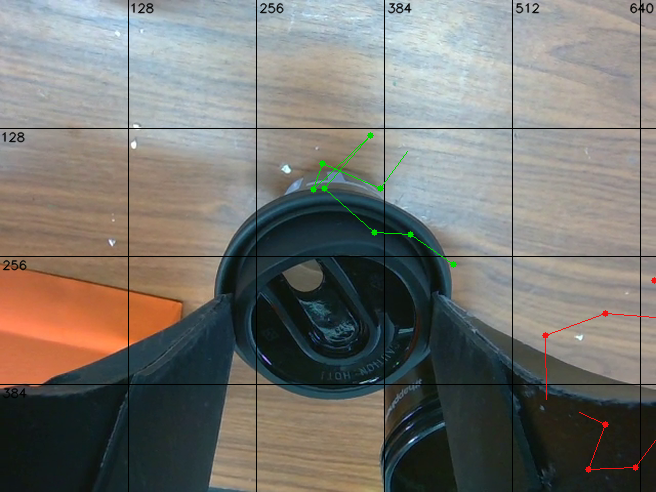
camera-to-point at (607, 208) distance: 24.2 centimetres
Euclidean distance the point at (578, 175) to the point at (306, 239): 18.6 centimetres
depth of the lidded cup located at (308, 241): 13.2 centimetres
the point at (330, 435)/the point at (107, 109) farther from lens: the point at (330, 435)
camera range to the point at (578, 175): 23.3 centimetres
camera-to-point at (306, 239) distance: 13.2 centimetres
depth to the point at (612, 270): 26.1 centimetres
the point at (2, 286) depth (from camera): 24.4 centimetres
